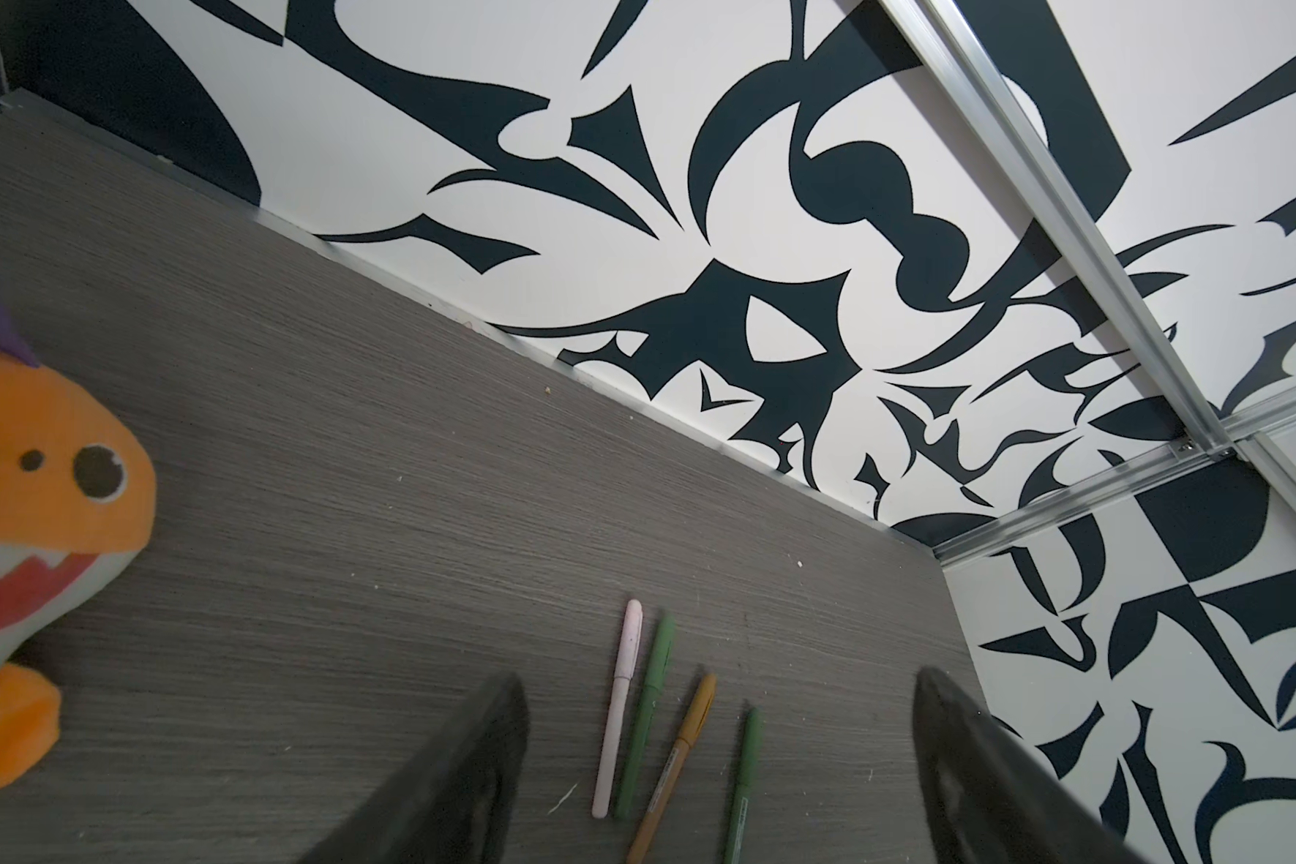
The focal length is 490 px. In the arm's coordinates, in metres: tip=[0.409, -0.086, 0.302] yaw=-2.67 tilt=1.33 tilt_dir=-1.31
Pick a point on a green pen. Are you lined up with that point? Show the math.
Green pen: pixel (648, 713)
Going straight down, the gripper lands at: (347, 861)
Gap right in the picture: about 0.165 m
Gap up in the picture: about 0.089 m
Picture right, in the arm's axes = (cos(yaw), sin(yaw)) = (cos(-2.67), sin(-2.67)) = (-0.891, -0.454)
Picture up, in the arm's axes = (-sin(yaw), cos(yaw)) = (0.454, -0.891)
Move = gap right * picture right + gap up * picture up = 0.165 * (-0.891, -0.454) + 0.089 * (0.454, -0.891) = (-0.107, -0.154) m
Target = tip + move = (0.409, -0.086) + (-0.107, -0.154) = (0.302, -0.240) m
Distance to move = sqrt((-0.107)^2 + (-0.154)^2) = 0.188 m
Lined up (within 0.02 m)? 0.188 >= 0.02, so no
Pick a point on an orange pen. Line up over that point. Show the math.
Orange pen: pixel (672, 769)
Going straight down, the gripper lands at: (347, 861)
Gap right in the picture: about 0.190 m
Gap up in the picture: about 0.058 m
Picture right, in the arm's axes = (cos(yaw), sin(yaw)) = (cos(-2.67), sin(-2.67)) = (-0.891, -0.454)
Picture up, in the arm's axes = (-sin(yaw), cos(yaw)) = (0.454, -0.891)
Move = gap right * picture right + gap up * picture up = 0.190 * (-0.891, -0.454) + 0.058 * (0.454, -0.891) = (-0.143, -0.138) m
Target = tip + move = (0.409, -0.086) + (-0.143, -0.138) = (0.266, -0.224) m
Distance to move = sqrt((-0.143)^2 + (-0.138)^2) = 0.199 m
Lined up already (within 0.02 m)? 0.199 >= 0.02, so no
